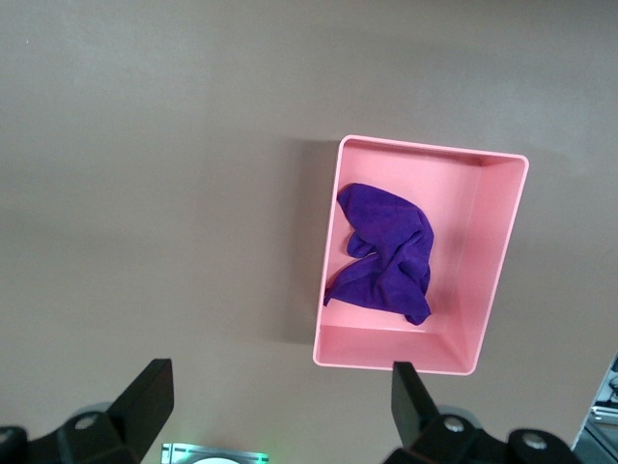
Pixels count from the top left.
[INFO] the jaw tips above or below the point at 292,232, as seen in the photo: below
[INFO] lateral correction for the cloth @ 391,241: right
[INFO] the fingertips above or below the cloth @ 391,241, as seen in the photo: below
